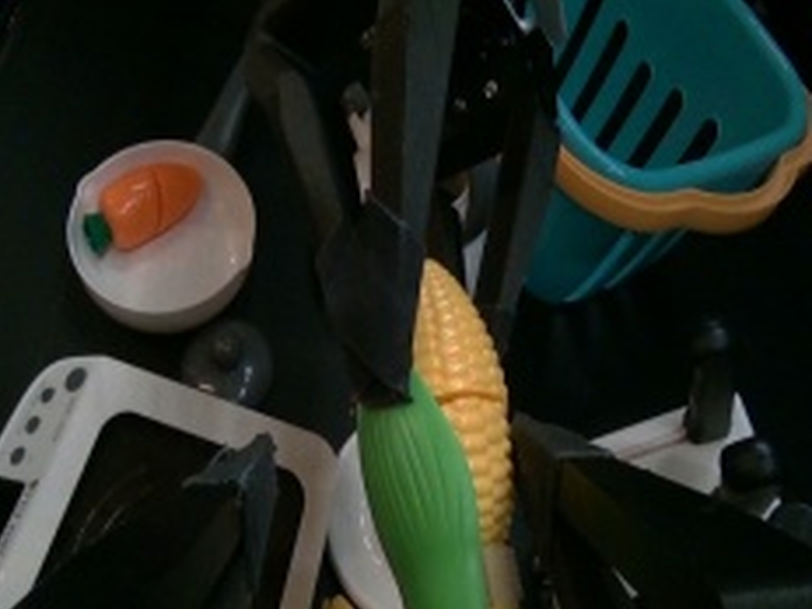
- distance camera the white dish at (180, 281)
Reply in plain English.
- In camera coordinates, the white dish at (180, 281) has a depth of 347 millimeters.
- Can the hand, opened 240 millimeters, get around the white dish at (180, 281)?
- Yes.
